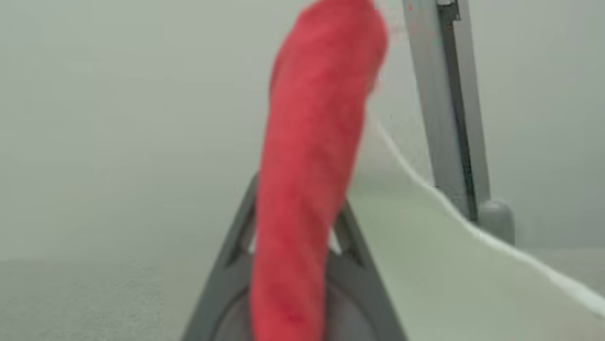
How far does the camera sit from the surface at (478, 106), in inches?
23.4 inches
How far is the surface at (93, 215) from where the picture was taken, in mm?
894 millimeters
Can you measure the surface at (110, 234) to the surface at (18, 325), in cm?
47.5 centimeters
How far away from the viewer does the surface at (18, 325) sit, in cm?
43.4 centimeters
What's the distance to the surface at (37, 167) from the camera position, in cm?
88.4 centimeters
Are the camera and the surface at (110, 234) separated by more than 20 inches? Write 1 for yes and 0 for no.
1
